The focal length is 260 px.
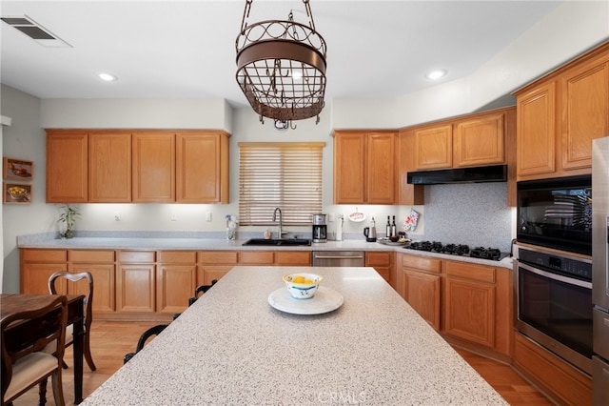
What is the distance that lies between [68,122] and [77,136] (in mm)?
196

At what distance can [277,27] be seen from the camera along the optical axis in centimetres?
194

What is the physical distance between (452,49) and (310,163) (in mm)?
1971

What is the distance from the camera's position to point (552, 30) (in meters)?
1.79

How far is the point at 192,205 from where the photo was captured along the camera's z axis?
3.58 meters

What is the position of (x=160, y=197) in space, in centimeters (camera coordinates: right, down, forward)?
(-181, -7, 331)

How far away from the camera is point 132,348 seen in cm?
253

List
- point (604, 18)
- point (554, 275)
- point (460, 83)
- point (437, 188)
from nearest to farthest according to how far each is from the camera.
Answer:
point (604, 18)
point (554, 275)
point (460, 83)
point (437, 188)

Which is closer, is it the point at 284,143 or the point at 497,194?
the point at 497,194

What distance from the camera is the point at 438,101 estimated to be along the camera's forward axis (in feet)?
9.39

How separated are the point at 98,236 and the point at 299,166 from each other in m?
2.88

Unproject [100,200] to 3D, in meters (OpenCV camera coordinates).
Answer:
(-2.57, -0.03, 3.31)

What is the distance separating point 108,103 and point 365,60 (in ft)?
10.2

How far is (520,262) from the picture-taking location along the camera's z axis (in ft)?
6.86

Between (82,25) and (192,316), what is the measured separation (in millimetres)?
2299

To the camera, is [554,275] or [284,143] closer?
[554,275]

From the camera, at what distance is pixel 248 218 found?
11.9ft

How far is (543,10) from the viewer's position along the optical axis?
5.88 ft

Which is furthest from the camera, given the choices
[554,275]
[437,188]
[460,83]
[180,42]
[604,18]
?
[437,188]

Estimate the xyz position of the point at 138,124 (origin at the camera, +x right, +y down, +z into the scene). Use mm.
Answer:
(-2063, -975, 3266)

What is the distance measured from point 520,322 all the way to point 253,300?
215 cm

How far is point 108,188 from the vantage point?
331 centimetres
